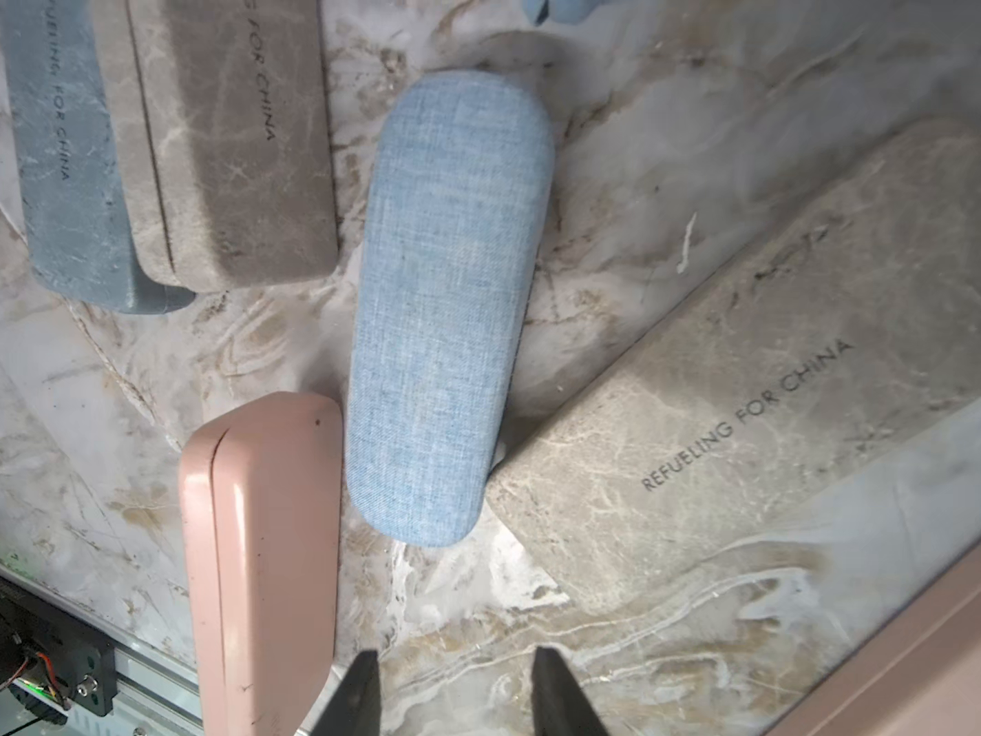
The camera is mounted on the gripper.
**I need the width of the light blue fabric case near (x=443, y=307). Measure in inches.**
2.3 inches

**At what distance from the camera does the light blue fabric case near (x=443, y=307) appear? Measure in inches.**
6.0 inches

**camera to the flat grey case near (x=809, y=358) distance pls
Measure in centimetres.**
13.0 centimetres

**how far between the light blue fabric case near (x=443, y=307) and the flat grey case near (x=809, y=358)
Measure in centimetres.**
10.7 centimetres

